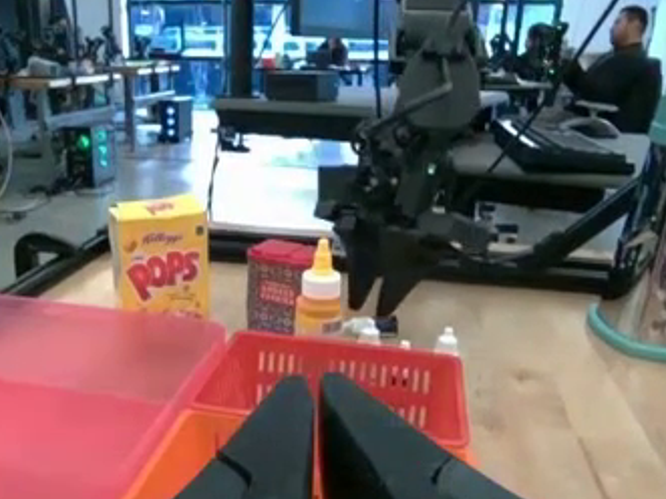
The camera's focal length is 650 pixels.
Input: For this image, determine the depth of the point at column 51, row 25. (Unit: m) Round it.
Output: 4.9 metres
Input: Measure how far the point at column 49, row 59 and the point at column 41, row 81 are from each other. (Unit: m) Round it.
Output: 0.4 metres
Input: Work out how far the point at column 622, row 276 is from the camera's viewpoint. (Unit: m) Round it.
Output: 0.6 metres
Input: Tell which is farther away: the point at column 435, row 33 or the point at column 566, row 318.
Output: The point at column 566, row 318
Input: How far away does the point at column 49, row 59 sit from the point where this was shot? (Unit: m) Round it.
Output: 4.9 metres
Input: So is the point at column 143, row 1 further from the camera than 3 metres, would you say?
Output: Yep
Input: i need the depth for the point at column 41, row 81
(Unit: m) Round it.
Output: 4.6 metres
